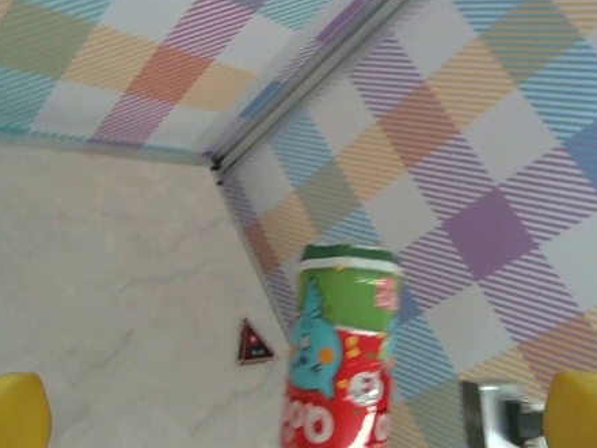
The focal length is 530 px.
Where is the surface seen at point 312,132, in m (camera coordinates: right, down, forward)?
(0.022, -0.143, 0.829)

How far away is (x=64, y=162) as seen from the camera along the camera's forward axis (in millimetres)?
641

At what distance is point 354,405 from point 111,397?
12.94 inches

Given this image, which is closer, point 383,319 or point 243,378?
point 383,319

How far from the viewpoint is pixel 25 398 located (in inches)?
3.41

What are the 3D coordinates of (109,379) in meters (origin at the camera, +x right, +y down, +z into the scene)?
(-0.188, 0.154, 0.531)

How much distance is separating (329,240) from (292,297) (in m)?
0.12

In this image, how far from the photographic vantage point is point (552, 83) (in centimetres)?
62.5

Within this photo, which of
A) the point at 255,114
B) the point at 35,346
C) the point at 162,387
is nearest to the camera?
the point at 35,346

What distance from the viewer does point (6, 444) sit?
82 millimetres

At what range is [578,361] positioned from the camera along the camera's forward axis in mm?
616

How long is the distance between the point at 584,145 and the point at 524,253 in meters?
0.14

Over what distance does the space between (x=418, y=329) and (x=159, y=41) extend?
498 millimetres

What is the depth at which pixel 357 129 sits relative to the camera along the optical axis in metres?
0.78

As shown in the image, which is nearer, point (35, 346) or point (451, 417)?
point (35, 346)

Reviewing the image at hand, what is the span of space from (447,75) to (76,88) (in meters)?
0.47

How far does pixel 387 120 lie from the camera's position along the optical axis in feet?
2.47

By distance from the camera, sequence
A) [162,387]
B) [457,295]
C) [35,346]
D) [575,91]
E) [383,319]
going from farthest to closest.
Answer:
[457,295] > [575,91] > [162,387] > [35,346] > [383,319]

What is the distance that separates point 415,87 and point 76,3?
438 millimetres

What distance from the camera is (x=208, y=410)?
1.956ft

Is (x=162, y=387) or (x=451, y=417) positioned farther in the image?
(x=451, y=417)

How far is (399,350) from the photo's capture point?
2.449 ft

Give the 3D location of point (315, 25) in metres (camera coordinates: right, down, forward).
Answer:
(0.023, -0.276, 0.727)
